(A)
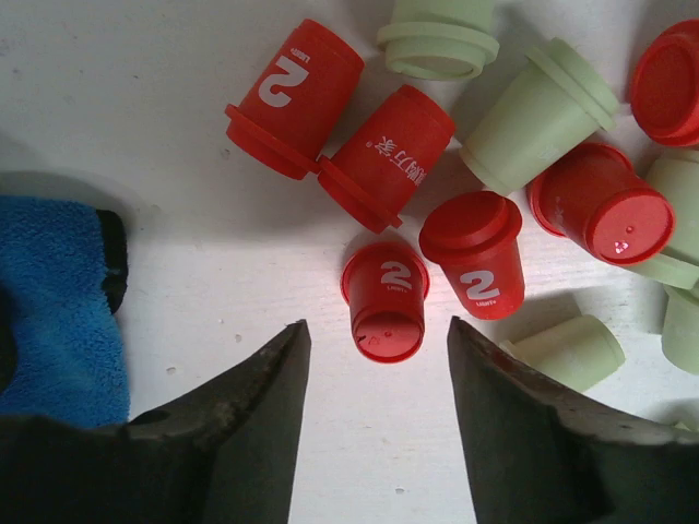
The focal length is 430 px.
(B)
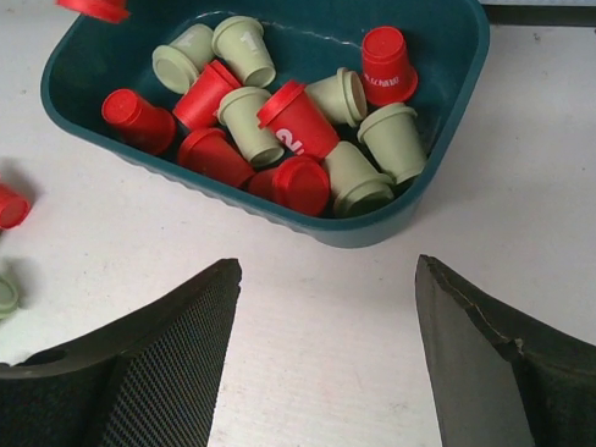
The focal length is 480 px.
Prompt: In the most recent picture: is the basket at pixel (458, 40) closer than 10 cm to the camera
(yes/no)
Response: No

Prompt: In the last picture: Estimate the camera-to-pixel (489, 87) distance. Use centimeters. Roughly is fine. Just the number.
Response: 30

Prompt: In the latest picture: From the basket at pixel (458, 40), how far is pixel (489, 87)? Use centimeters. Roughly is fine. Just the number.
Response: 5

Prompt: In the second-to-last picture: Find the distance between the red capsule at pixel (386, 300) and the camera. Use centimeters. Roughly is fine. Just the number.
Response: 15

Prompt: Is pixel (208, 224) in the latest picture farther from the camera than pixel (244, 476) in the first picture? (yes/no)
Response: Yes

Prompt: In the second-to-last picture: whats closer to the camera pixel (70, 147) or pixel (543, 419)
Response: pixel (543, 419)

